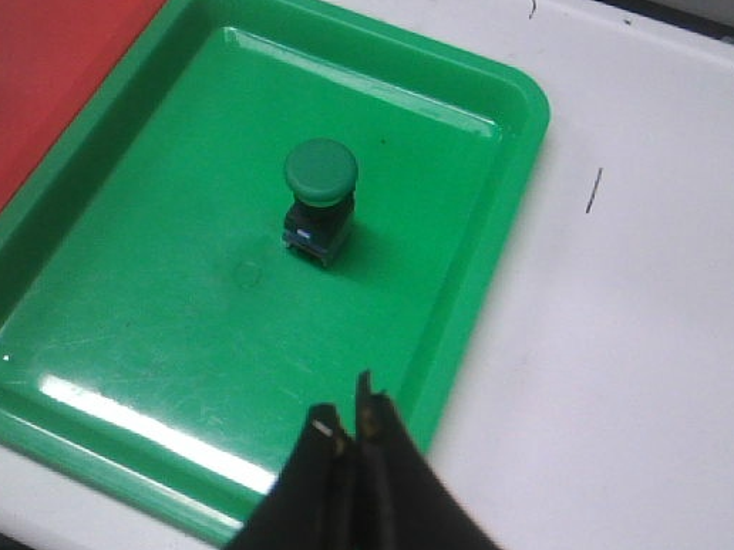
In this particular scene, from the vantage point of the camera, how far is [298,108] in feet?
1.502

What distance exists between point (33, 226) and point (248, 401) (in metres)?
0.154

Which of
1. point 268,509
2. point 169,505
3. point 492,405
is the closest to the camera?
point 268,509

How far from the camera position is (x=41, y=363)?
14.37 inches

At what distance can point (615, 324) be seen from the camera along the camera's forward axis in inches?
16.17

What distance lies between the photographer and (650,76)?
19.64 inches

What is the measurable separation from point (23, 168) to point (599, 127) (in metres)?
0.362

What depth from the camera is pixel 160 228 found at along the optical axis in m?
0.407

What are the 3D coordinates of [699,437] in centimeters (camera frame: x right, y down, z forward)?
(17.6, 8.6, 38.5)

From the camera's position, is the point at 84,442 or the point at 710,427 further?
the point at 710,427

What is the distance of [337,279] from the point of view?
40.4 cm

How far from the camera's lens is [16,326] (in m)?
0.373

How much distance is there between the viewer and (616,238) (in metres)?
0.437

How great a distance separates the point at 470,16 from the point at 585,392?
0.928ft

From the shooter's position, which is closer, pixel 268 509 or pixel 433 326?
pixel 268 509

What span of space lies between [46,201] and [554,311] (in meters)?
0.295

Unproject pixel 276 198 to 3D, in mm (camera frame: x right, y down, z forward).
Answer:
(-55, -47, 425)
